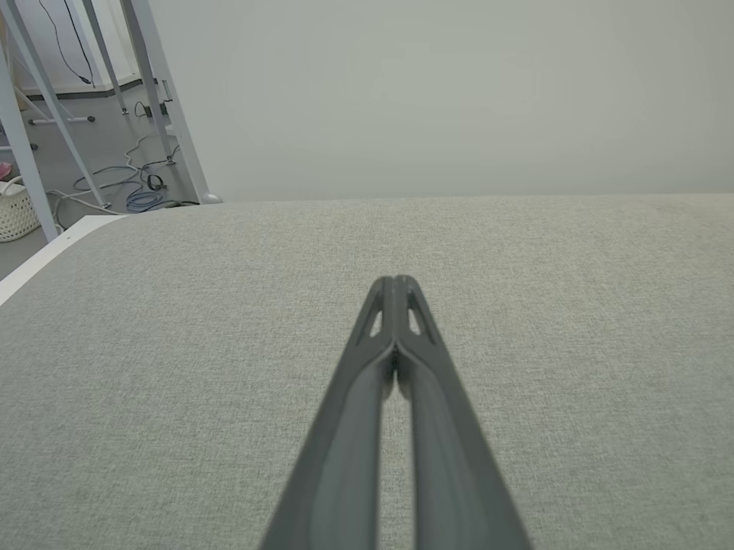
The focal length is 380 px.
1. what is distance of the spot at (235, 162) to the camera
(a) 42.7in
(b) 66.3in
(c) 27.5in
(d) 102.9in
(c) 27.5in
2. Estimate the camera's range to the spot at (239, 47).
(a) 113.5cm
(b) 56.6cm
(b) 56.6cm
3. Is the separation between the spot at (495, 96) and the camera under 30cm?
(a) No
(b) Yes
(a) No
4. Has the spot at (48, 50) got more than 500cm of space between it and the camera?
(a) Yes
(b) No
(b) No
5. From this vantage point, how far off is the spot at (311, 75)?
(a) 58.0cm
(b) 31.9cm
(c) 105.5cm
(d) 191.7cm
(a) 58.0cm
